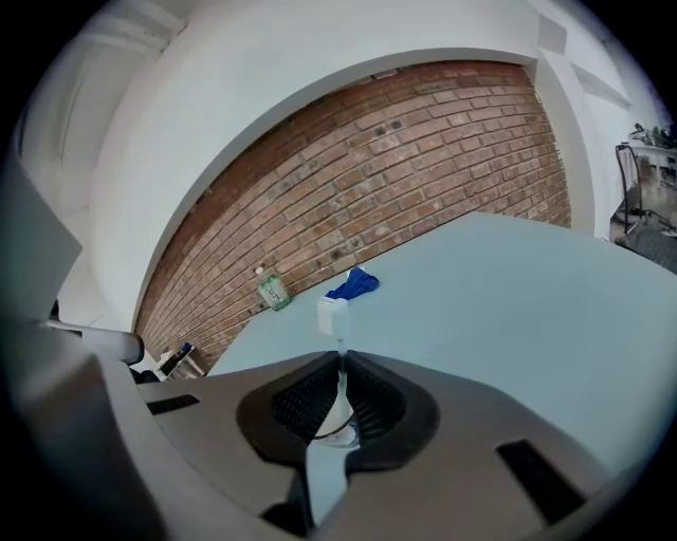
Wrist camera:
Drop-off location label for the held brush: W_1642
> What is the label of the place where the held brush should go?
W_1642
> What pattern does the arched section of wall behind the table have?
Rows of reddish-brown bricks with pale mortar
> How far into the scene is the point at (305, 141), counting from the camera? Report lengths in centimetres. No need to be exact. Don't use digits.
fifty-three centimetres
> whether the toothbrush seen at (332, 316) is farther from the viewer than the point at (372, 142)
no
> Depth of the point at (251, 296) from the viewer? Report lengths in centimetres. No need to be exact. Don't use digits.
eighty-two centimetres
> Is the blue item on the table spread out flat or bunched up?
The blue item is bunched up.
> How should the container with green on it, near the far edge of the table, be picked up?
Grip it gently around its sides and lift it straight up so it doesn't tip over.
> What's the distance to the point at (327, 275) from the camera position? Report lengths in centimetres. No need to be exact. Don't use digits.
seventy-four centimetres
